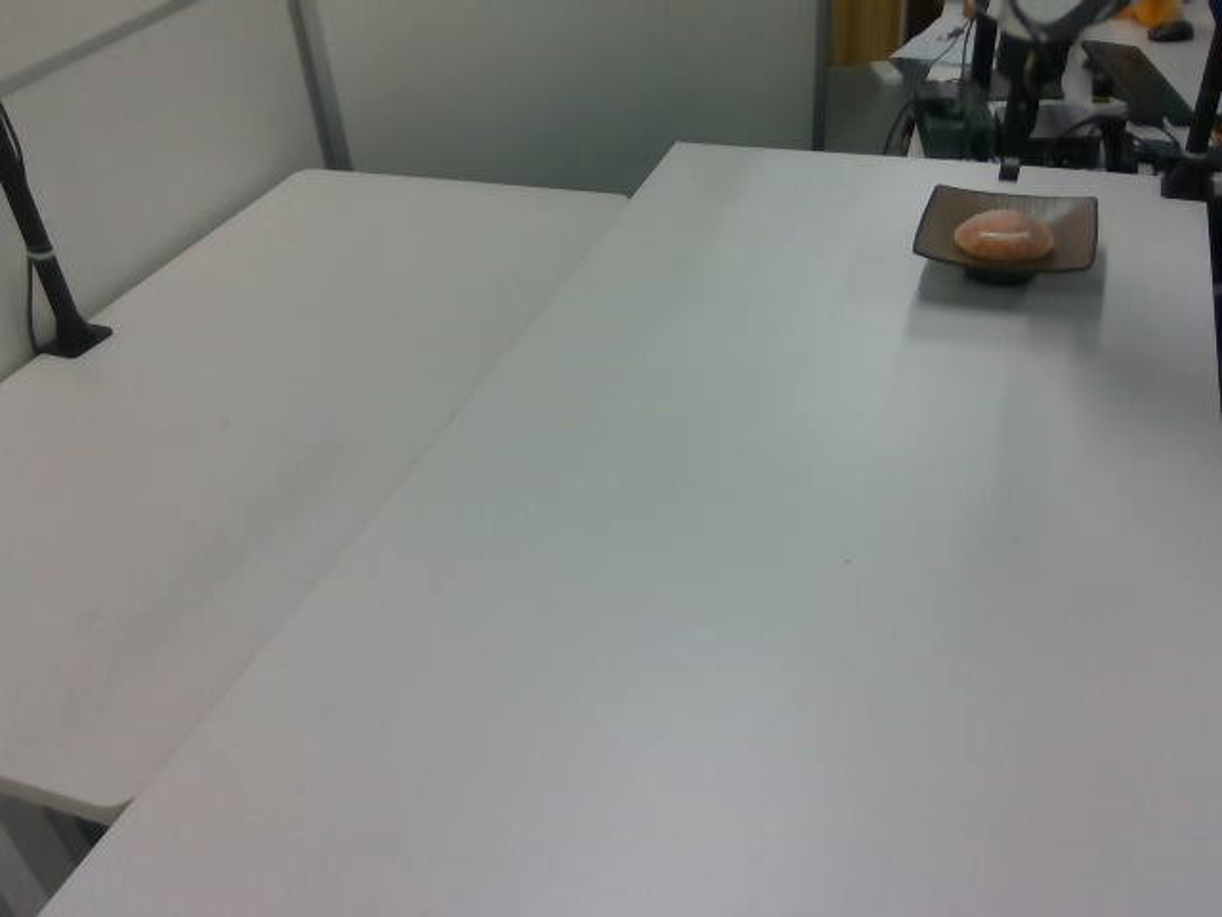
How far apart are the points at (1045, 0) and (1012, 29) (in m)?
0.158
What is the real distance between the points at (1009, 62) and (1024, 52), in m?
0.022
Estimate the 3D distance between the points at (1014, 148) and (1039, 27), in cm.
20.6
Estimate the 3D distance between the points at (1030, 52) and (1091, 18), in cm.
18.2
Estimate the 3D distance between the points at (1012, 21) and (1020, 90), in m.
0.079
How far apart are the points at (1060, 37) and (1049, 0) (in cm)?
4.5
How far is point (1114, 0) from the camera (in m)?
1.067
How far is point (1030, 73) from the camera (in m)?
1.277
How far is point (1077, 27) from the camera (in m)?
1.104
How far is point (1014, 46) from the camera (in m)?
1.268
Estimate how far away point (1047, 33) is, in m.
1.130
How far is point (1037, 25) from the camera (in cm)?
112.4
